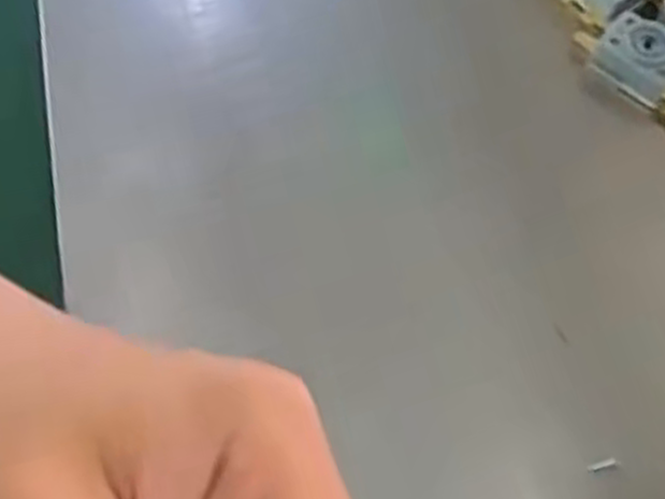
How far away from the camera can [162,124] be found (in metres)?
0.616

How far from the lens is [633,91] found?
0.363 metres

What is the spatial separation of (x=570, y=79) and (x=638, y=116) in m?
0.038

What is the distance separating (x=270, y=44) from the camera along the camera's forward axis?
581 mm

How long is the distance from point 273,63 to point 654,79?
30.6 centimetres

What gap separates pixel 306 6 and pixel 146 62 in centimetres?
12.2

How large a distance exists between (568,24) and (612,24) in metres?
0.028

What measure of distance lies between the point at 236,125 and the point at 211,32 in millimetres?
73

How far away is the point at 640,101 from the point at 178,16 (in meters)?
0.330

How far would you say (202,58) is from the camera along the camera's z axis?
1.927 feet

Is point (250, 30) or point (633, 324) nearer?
point (633, 324)

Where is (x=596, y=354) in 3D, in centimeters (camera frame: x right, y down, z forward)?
(12.6, 5.0, 39.3)

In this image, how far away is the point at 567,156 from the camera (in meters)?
0.398

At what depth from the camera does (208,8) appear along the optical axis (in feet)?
1.841

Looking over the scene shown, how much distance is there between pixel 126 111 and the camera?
2.001 feet

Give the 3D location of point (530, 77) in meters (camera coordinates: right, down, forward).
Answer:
(0.103, -0.090, 0.423)

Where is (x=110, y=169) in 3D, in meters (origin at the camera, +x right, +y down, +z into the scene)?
(-0.163, -0.060, 0.626)

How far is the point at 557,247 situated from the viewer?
0.401 metres

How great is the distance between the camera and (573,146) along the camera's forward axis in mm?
396
